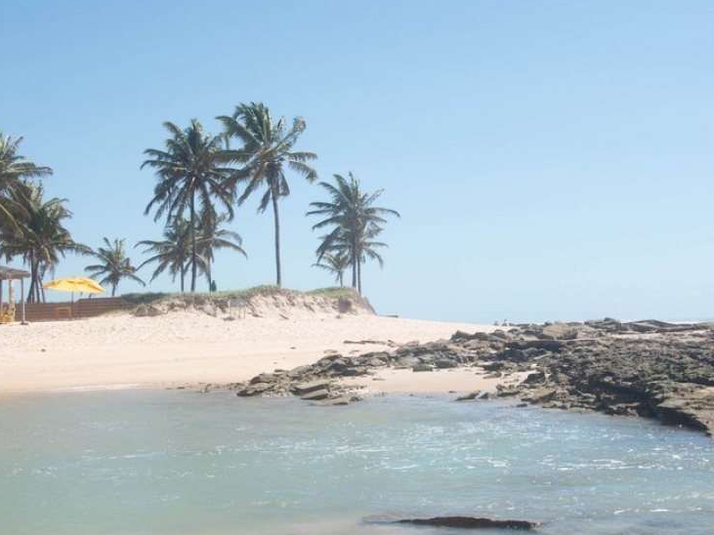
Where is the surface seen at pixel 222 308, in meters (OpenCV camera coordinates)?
(-5.97, 1.80, 34.06)

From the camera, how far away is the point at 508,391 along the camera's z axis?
1579 cm

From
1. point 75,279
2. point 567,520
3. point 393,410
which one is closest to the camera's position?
point 567,520

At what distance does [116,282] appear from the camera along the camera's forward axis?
6520 cm

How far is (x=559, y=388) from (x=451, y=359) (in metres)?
5.62

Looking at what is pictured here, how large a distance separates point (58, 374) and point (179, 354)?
4.50m

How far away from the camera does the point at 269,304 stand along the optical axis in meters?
35.6

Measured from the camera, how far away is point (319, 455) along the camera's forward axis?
35.4ft

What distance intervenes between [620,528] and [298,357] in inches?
688

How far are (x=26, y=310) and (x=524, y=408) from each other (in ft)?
90.9

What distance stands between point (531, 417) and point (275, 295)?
2418cm

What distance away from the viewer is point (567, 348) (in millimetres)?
19944

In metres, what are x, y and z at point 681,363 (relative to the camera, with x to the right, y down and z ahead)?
(6.44, 1.91, 14.89)

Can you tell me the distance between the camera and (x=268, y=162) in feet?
136

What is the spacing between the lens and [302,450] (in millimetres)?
11157

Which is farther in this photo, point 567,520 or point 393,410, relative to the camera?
point 393,410

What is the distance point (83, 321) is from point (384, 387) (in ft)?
56.3

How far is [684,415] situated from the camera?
1167 centimetres

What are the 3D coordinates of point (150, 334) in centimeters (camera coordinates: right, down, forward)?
(-758, 247, 2836)

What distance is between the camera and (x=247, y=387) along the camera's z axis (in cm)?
1797

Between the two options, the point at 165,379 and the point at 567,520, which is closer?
the point at 567,520

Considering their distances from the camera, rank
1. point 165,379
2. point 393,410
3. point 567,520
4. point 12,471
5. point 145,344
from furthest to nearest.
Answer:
point 145,344 > point 165,379 > point 393,410 > point 12,471 > point 567,520

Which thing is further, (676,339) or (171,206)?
(171,206)
